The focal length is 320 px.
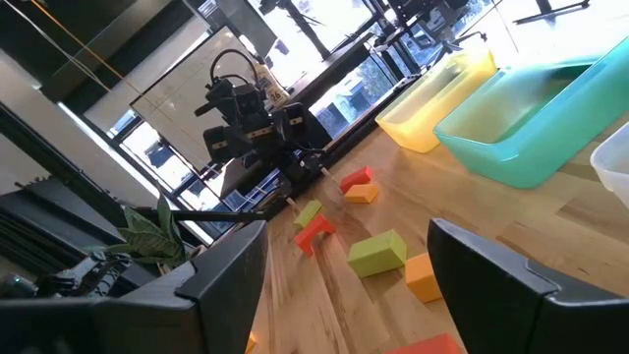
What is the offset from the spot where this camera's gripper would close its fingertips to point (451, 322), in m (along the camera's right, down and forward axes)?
(0.098, 0.100, 0.153)

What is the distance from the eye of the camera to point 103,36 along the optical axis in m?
2.901

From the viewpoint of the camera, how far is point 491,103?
0.402 metres

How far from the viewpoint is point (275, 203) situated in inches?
30.51

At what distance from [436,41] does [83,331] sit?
3535mm

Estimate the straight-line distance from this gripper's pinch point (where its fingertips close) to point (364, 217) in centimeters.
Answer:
38.3

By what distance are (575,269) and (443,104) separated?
0.308 metres

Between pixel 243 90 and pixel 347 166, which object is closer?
pixel 243 90

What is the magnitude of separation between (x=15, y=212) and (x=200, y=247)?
240.3 centimetres

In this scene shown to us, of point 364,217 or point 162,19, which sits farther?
point 162,19

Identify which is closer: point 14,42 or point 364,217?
point 364,217

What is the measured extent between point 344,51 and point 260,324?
3.235ft

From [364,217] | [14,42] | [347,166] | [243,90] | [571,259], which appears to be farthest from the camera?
[14,42]

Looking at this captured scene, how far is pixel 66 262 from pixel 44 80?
5.739 feet

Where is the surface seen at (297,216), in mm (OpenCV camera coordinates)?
(-49, 81, 672)

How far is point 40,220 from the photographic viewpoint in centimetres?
230.5

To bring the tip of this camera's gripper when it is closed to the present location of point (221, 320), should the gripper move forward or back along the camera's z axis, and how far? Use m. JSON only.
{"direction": "back", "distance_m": 0.040}

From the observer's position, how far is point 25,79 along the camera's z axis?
282.1cm

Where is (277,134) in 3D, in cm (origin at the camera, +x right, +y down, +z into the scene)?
(-8.6, -8.8, 64.0)

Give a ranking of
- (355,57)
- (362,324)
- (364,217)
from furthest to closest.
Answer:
(355,57)
(364,217)
(362,324)

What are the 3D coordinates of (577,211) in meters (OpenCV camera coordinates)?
(0.213, 0.028, 0.262)

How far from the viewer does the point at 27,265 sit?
7.422ft

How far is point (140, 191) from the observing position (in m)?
3.108

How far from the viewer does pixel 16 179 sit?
250.2 centimetres

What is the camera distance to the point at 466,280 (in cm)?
8.3

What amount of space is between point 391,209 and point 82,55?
356.2cm

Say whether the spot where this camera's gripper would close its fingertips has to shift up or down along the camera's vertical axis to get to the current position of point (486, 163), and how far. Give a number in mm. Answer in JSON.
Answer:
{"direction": "up", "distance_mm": 34}
